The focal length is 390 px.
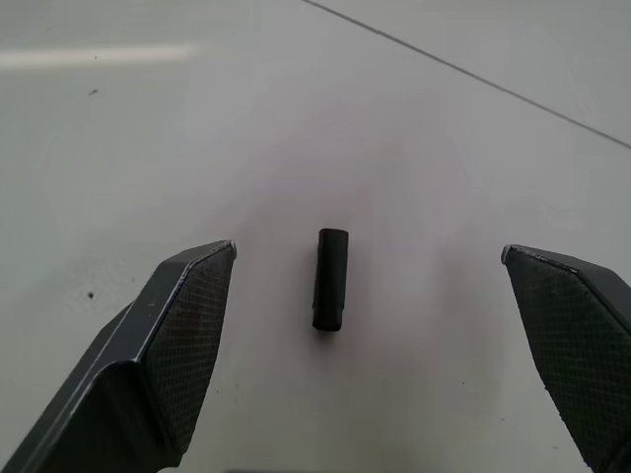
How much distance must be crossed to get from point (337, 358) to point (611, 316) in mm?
71

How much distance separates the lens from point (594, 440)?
0.067 metres

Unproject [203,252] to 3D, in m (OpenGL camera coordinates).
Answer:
(-0.024, -0.004, -0.086)

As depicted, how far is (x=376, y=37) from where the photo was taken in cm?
21.4

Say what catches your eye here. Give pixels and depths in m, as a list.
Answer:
- cap (330,279): 0.125 m

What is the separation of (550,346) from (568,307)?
1.2cm

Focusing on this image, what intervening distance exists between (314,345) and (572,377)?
0.066m

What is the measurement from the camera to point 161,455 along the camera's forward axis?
0.215 feet

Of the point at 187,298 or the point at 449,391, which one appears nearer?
the point at 187,298

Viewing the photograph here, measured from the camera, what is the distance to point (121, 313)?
2.56 inches

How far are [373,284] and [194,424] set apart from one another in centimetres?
7.5

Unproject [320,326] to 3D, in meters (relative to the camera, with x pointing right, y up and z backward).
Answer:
(0.003, -0.027, -0.118)

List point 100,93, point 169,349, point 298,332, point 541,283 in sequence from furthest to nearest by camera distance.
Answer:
point 100,93
point 298,332
point 541,283
point 169,349

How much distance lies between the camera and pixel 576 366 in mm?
72

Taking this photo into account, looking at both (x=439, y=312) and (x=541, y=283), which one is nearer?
(x=541, y=283)

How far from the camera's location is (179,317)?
0.223 ft

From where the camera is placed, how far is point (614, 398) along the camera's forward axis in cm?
6.3

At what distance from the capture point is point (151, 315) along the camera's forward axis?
63 millimetres
